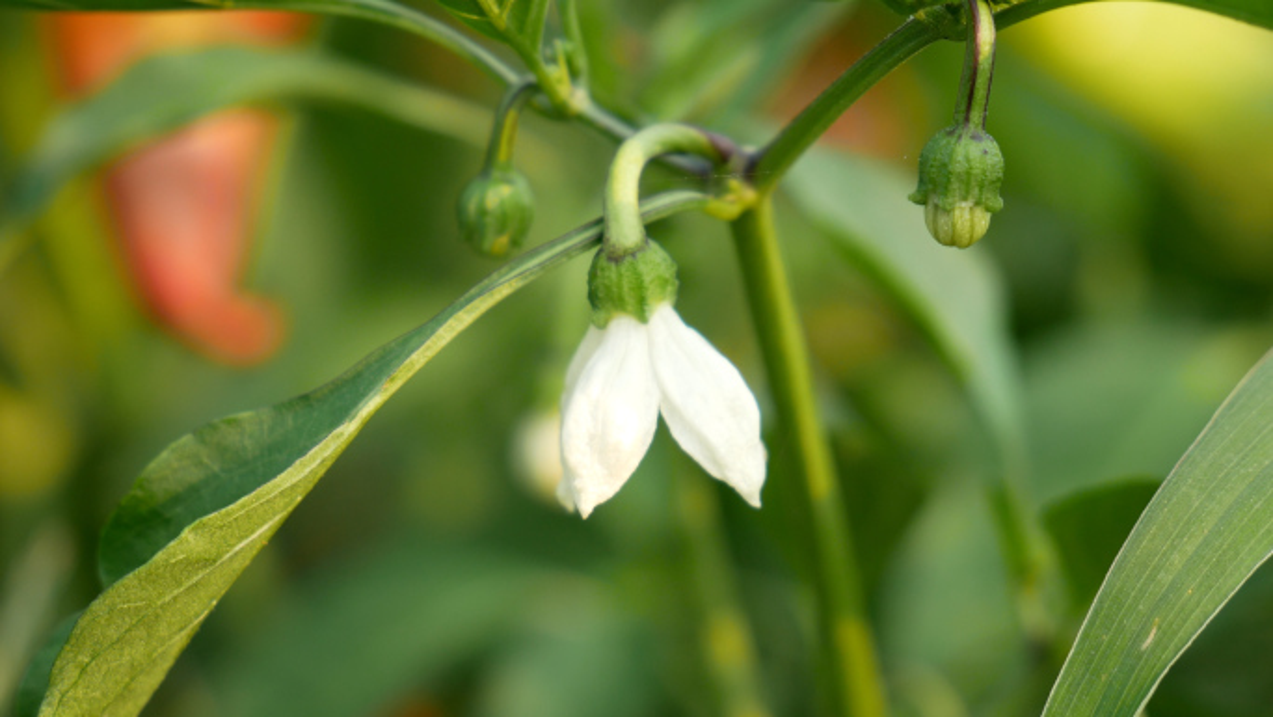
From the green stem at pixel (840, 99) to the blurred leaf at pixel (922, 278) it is 2.4 inches.
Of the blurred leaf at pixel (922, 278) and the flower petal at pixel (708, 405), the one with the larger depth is the blurred leaf.
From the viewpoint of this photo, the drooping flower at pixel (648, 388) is 4.7 inches away.
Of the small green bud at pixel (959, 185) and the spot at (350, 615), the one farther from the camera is the spot at (350, 615).
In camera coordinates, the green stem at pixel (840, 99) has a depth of 4.7 inches.
